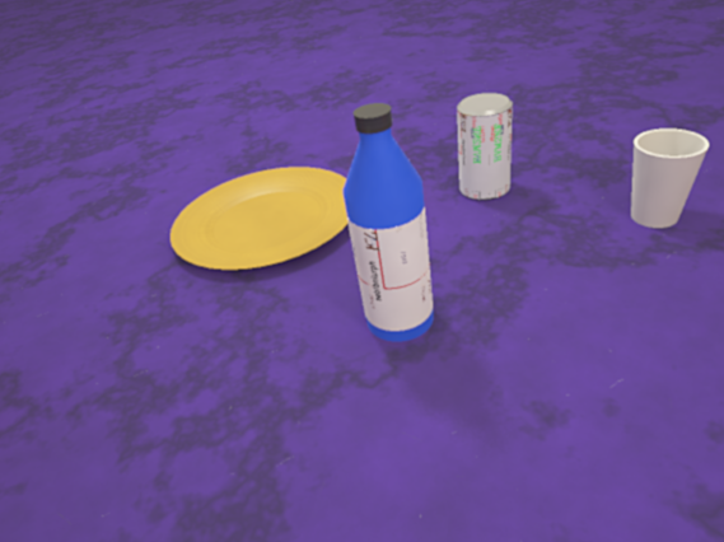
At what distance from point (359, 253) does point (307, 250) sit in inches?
7.18

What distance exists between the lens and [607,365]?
46.9 cm

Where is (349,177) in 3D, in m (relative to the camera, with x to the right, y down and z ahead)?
(-0.011, -0.078, 0.452)

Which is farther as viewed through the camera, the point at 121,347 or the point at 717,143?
the point at 717,143

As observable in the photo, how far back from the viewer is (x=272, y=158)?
921mm

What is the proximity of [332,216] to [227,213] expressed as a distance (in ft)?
0.56

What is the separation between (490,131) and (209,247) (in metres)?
0.38

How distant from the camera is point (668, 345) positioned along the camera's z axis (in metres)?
0.48

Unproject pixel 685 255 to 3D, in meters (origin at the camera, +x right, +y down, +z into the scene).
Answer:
(0.342, -0.017, 0.571)

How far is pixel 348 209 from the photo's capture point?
0.46 m

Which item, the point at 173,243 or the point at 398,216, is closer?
the point at 398,216

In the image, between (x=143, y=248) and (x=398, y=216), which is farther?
(x=143, y=248)

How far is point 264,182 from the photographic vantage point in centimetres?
82.7

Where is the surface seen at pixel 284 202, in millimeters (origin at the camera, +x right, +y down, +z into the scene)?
(-112, -99, 781)

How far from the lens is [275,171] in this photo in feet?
2.77

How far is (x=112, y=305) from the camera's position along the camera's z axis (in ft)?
2.12

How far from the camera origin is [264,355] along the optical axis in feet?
1.77

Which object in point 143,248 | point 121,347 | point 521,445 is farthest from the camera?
point 143,248

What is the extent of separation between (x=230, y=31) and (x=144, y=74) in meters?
0.41

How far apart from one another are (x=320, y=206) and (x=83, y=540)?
48.3 centimetres

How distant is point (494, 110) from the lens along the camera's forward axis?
641 mm

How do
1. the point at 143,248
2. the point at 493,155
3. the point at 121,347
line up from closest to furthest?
the point at 121,347
the point at 493,155
the point at 143,248

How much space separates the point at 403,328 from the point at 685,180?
34.1 centimetres
